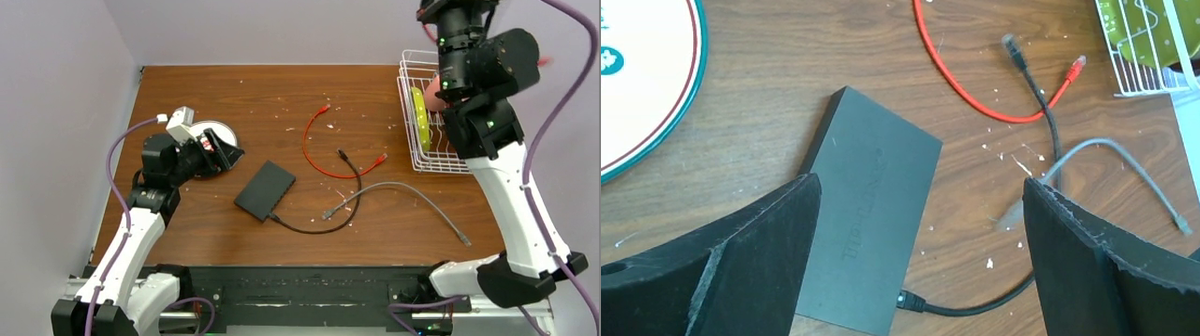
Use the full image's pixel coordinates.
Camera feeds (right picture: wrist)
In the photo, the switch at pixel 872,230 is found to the left of the gripper.
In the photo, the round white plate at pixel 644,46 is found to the left of the gripper.
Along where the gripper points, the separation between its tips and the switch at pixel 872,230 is 0.062 m.
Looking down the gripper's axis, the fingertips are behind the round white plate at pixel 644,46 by 0.122 m.
